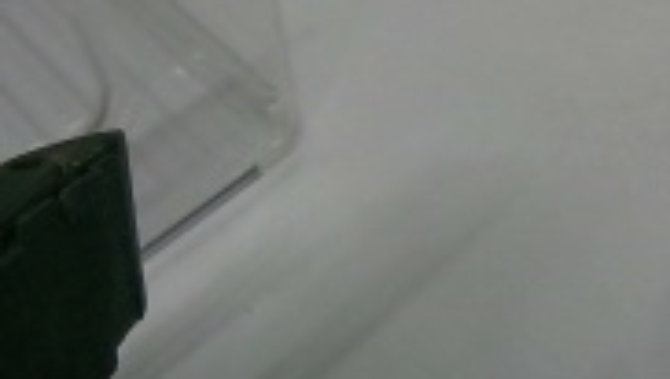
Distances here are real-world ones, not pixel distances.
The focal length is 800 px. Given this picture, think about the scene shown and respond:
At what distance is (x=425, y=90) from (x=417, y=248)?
38 mm

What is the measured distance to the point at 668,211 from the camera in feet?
0.485

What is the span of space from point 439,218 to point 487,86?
35mm

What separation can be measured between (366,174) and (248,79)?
0.116ft

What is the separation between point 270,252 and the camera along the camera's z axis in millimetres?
151

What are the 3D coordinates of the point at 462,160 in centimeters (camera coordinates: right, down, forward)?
(2.6, -0.6, 15.9)

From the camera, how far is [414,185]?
0.156 meters

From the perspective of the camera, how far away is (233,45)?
17.9 centimetres

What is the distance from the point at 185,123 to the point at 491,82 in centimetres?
6.4

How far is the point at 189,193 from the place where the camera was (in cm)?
16.0

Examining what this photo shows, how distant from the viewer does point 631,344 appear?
135 mm

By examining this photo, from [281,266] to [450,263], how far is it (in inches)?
1.22

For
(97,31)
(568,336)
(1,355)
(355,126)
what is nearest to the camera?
(1,355)

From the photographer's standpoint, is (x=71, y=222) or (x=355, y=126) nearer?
(x=71, y=222)

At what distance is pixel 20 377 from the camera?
75 mm

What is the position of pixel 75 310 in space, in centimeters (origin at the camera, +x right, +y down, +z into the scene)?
(-2.4, 1.2, 8.2)

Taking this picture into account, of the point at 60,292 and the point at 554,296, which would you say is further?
the point at 554,296

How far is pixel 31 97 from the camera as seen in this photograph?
0.176 meters

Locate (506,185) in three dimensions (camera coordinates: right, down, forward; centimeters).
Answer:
(3.4, -0.1, 15.4)

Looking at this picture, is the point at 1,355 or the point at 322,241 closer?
the point at 1,355

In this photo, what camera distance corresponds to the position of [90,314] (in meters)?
0.084

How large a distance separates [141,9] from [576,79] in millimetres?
100

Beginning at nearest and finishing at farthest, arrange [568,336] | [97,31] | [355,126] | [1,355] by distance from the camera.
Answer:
[1,355], [568,336], [355,126], [97,31]
